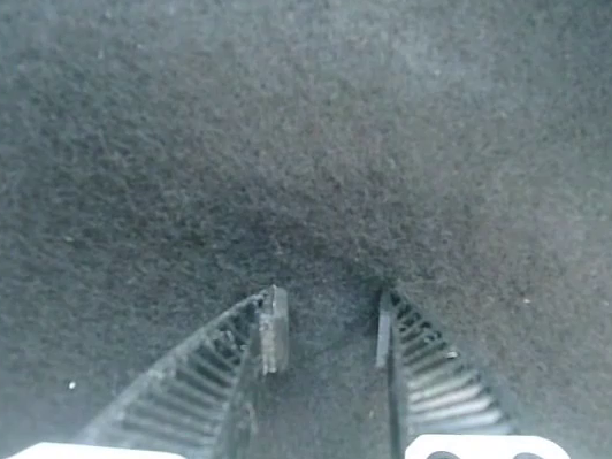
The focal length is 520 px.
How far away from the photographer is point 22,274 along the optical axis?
0.403 ft

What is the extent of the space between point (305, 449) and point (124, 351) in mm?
49

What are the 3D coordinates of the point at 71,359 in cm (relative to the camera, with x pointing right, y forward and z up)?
(-5.5, 12.5, -3.0)

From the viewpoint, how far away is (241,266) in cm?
12.5

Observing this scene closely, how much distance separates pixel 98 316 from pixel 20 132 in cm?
4.6

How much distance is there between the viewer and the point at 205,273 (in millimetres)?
124

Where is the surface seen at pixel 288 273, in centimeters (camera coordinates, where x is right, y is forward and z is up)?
(-0.4, 12.5, -1.0)

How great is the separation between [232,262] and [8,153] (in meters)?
0.057

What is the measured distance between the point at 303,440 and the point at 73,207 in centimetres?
7.7

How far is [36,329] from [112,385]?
0.072ft

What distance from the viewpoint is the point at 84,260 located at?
0.403 feet

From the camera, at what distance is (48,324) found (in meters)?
0.124

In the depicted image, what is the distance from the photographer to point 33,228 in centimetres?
12.2

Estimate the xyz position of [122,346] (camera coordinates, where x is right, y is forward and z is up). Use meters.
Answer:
(-0.043, 0.125, -0.028)

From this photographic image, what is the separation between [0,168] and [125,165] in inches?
1.12

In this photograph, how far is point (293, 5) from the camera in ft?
0.370

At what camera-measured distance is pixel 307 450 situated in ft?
0.419

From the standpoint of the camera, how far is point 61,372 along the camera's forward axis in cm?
12.5
